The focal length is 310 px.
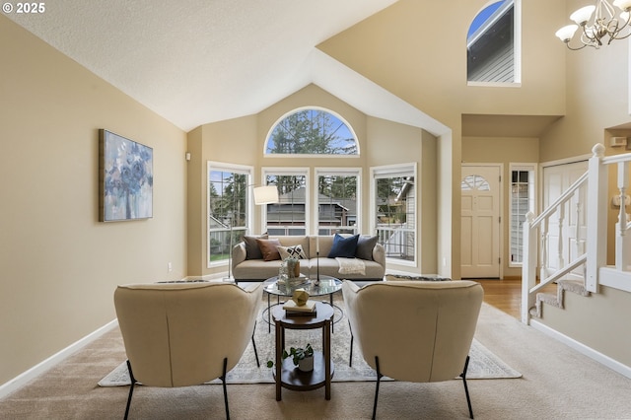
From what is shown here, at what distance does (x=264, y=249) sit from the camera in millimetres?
4418

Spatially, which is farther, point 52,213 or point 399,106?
point 399,106

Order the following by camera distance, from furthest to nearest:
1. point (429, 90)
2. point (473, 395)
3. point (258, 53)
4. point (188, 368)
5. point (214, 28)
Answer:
point (429, 90) → point (258, 53) → point (214, 28) → point (473, 395) → point (188, 368)

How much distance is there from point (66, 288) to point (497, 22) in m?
6.53

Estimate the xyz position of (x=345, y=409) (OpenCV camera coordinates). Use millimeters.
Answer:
(185, 1231, 1894)

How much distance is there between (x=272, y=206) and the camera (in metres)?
5.67

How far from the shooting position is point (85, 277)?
107 inches

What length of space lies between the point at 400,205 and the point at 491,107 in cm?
198

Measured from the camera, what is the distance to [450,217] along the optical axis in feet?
14.7

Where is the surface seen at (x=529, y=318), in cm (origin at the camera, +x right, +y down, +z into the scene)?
(229, 116, 328)

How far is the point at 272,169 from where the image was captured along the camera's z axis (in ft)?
18.3

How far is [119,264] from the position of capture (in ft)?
10.5

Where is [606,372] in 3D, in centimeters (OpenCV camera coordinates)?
(222, 124, 234)

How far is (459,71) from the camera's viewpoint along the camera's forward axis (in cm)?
439

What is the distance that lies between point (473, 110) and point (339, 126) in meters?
2.25

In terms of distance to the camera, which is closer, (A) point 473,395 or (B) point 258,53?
(A) point 473,395

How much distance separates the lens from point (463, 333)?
176 centimetres

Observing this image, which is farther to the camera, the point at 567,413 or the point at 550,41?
the point at 550,41

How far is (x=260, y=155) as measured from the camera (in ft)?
18.3

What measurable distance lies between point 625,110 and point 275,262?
4732 millimetres

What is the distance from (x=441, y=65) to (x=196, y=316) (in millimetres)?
4493

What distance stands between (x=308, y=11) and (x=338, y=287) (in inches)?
115

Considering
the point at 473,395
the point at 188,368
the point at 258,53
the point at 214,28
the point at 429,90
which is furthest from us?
the point at 429,90
